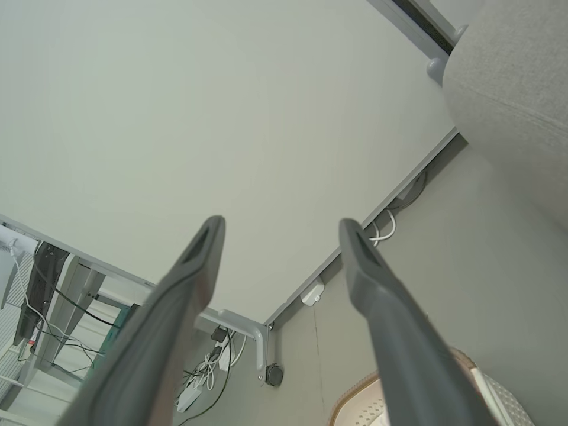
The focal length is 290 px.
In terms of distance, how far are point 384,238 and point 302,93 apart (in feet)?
1.526

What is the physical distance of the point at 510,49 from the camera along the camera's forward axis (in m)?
0.274

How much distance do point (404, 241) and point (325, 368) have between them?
409mm

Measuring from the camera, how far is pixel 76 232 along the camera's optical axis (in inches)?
32.46

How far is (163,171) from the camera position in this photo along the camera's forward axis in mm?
737

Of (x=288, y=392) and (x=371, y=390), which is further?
(x=288, y=392)

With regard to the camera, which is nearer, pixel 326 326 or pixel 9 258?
pixel 326 326

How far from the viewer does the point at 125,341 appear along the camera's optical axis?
0.063 metres

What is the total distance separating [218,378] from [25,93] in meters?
1.312

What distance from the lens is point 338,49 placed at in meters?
0.607

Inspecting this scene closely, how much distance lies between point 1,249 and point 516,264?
1.710m

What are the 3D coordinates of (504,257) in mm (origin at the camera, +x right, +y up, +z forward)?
(414, -83, 531)

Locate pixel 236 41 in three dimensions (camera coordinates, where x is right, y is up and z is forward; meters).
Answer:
(-0.098, 0.355, 0.592)

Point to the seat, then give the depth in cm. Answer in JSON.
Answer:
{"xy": [558, 118], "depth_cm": 21.5}

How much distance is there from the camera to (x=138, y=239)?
846 millimetres

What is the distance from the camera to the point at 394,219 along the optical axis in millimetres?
845

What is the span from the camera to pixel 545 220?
0.498 meters

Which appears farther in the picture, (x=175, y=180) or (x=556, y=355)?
(x=175, y=180)
